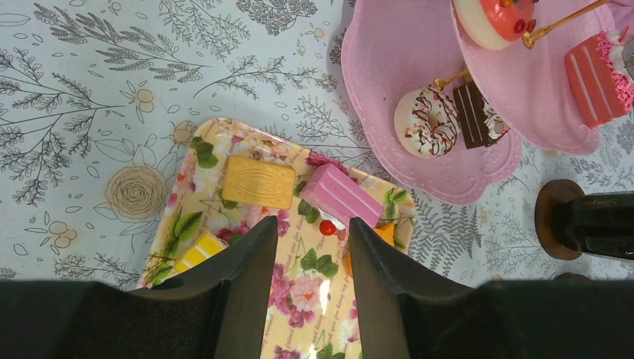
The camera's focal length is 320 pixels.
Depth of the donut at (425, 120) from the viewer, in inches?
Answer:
Close to 11.8 in.
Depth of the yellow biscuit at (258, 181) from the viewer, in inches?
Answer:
Close to 10.0 in.
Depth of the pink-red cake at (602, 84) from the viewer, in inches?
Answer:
Close to 10.2 in.
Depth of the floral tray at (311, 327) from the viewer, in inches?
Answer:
Close to 10.7 in.
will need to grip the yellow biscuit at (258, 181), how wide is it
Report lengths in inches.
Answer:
Probably around 1.4 in.
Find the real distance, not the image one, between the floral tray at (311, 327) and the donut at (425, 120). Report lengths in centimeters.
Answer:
Approximately 21.1 cm.
